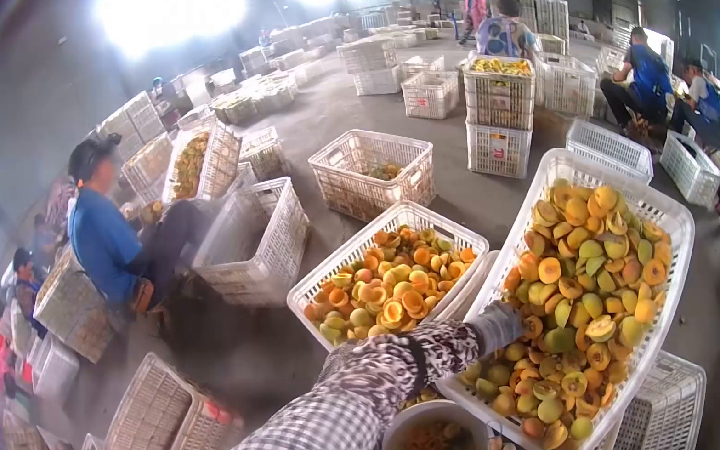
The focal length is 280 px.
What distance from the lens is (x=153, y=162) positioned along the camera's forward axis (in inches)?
74.23

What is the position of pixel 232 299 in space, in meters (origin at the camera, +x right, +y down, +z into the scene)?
(-0.560, 0.314, 1.112)

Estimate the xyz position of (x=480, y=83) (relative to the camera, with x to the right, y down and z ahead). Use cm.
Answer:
(52.4, -64.0, 106.2)

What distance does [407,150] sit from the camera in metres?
1.319

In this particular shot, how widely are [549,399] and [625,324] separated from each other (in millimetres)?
193

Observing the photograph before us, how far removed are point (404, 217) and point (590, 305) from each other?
682mm

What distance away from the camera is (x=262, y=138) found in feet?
6.307

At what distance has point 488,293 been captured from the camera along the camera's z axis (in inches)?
17.67

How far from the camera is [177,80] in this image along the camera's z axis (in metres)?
3.808

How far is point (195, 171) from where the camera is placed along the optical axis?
4.535 feet

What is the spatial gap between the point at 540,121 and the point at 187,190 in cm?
225.2

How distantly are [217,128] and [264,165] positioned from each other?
0.428 meters

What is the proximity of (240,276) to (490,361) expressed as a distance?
882 mm

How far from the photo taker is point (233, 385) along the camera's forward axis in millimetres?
1203

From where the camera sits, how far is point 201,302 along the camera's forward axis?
1.141 metres

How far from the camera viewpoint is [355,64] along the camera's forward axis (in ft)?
8.153

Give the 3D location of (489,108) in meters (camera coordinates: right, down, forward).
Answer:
(0.594, -0.555, 1.141)
